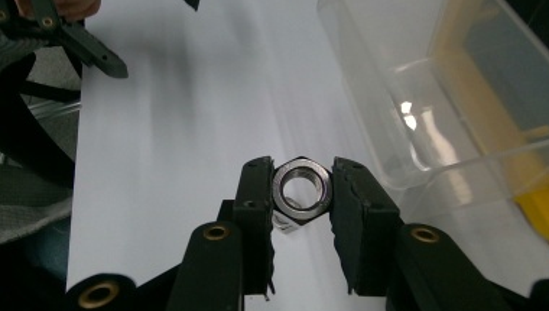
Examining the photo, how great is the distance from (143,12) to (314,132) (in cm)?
25.6

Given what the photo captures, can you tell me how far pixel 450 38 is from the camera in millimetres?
205

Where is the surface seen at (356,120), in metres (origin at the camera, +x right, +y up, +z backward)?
(0.065, 0.027, -0.250)

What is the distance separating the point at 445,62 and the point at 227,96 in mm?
175

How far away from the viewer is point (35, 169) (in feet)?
1.450

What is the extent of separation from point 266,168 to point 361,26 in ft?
0.474

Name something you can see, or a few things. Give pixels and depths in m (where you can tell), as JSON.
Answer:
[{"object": "clear bin", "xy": [435, 78]}, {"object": "hex nut", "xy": [301, 188], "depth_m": 0.231}]

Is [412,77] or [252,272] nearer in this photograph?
[252,272]

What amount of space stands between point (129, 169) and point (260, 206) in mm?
225

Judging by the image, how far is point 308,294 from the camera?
0.651 ft

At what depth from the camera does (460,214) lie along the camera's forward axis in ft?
0.674

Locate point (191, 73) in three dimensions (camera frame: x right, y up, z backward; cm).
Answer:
(-8.1, 8.0, -30.4)

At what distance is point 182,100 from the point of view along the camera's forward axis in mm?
291

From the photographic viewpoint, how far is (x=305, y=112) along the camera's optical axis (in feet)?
0.860

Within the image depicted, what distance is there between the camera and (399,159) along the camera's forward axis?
4.86 inches

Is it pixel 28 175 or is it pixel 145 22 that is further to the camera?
pixel 28 175

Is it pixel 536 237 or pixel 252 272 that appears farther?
pixel 536 237

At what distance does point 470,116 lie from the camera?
8.81 inches
